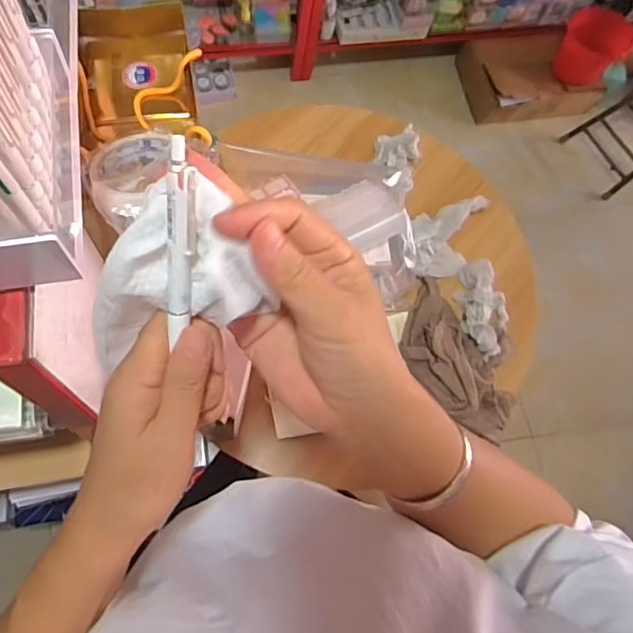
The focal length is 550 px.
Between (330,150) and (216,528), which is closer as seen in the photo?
(216,528)

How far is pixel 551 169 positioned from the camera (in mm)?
1621

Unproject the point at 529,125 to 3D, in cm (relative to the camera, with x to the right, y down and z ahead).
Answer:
(67.6, -62.4, 178.2)

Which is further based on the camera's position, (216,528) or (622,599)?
(216,528)

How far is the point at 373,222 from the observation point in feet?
2.388

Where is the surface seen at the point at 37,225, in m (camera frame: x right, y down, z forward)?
(-0.153, -0.050, 0.281)

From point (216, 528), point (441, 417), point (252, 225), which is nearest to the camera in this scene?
point (252, 225)

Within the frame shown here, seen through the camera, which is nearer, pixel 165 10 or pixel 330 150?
pixel 165 10

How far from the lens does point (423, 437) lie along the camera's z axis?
0.306m

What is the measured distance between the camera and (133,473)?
262 millimetres

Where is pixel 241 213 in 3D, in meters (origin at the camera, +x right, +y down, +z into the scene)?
(-0.033, -0.045, 0.231)

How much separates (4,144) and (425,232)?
64.2 centimetres

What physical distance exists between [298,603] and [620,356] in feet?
5.136

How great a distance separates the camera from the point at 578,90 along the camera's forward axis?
62.82 inches

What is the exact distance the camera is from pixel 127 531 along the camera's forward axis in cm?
26.7

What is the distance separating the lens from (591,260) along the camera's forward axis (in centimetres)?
168.2

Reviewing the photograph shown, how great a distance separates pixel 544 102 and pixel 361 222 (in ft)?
3.835

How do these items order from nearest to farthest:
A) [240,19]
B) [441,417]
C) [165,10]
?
[441,417], [165,10], [240,19]

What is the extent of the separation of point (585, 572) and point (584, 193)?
60.76 inches

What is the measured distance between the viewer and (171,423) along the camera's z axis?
26.6 centimetres

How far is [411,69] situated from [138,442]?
5.778 feet

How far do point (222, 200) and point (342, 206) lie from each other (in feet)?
1.628

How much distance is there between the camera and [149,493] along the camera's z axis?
0.264m
